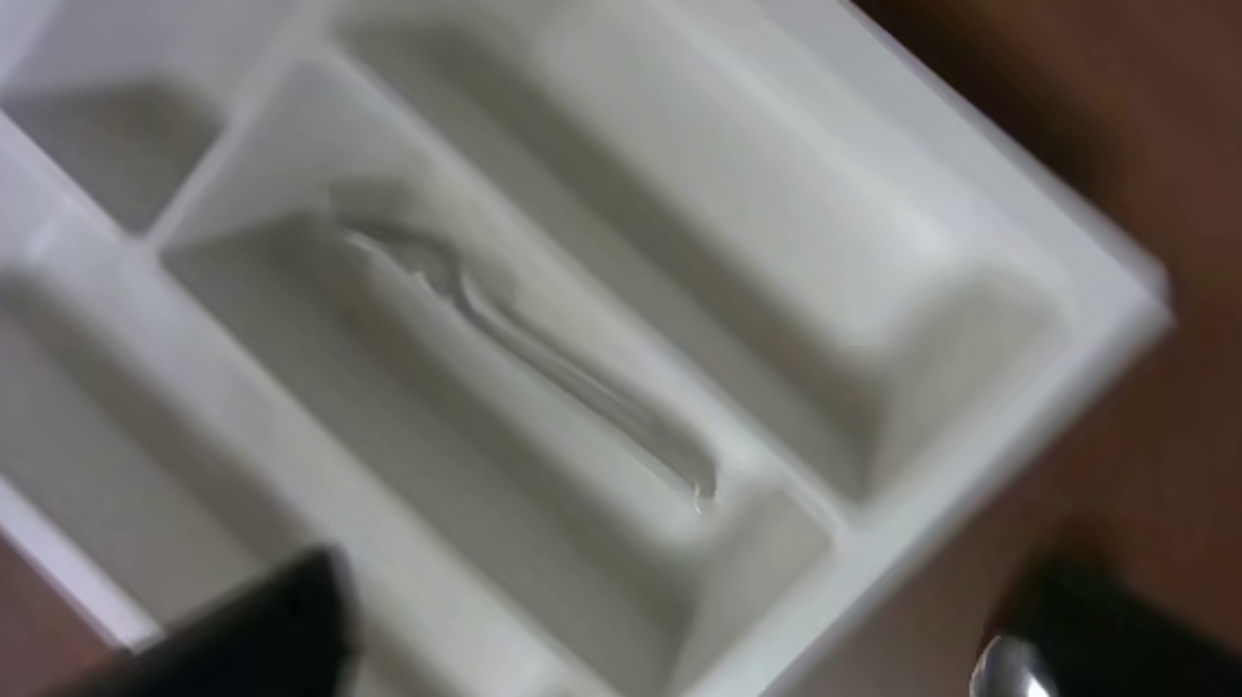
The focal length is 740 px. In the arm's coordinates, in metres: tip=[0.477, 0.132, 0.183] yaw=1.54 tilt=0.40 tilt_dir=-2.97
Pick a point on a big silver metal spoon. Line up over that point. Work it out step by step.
Big silver metal spoon: pixel (1013, 691)
Going straight down, the gripper lands at: (725, 406)
Error right in the picture ≈ 0.111 m
Error up in the picture ≈ -0.116 m
Picture right, in the arm's axes = (cos(yaw), sin(yaw)) = (cos(1.54), sin(1.54)) = (0.031, 1.000)
Picture up, in the arm's axes = (-sin(yaw), cos(yaw)) = (-1.000, 0.031)
Move = error right × picture right + error up × picture up = 0.111 × (0.031, 1.000) + (-0.116) × (-1.000, 0.031) = (0.119, 0.107) m
Goal = tip + move = (0.477, 0.132) + (0.119, 0.107) = (0.596, 0.239) m
Length of the move = √(0.119² + 0.107²) = 0.160 m
Lined up to begin with (within 0.02 m)? 0.160 ≥ 0.02, so no
